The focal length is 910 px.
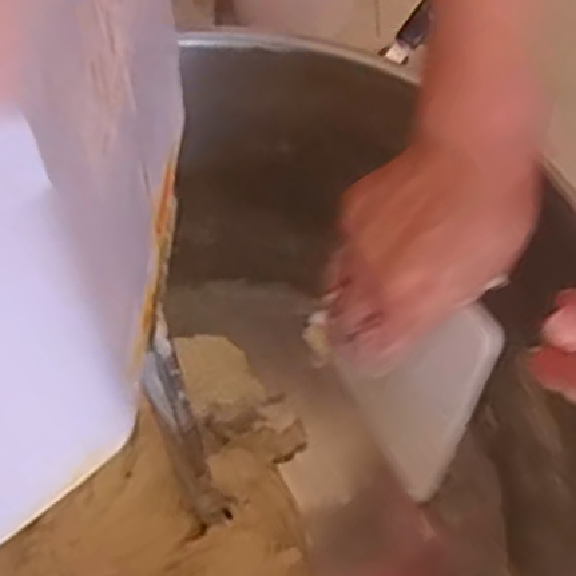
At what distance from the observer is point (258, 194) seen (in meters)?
0.659

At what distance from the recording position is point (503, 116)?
38.1 cm

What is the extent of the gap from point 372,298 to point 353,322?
0.67 inches

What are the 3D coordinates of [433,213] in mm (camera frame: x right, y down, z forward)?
(64, -33, 395)

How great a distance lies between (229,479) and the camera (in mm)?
583

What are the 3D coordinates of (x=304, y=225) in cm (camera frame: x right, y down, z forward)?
(1.3, -4.7, 68.2)

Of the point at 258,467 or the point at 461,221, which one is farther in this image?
the point at 258,467

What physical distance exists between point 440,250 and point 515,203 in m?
0.038

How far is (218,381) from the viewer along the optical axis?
0.586m

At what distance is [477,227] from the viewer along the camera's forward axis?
1.285 feet

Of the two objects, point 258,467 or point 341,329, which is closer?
point 341,329

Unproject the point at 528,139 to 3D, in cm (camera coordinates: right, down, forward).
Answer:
(10.2, -6.3, 38.2)

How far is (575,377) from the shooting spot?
374mm

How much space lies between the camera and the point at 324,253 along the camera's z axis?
2.280 feet

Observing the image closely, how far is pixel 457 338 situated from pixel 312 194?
0.289 metres

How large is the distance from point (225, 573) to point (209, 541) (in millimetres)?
30

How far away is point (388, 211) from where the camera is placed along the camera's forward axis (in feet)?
1.327

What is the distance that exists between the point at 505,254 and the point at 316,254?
30.7 cm

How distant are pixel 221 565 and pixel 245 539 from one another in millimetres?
25

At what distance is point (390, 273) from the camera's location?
40.2cm
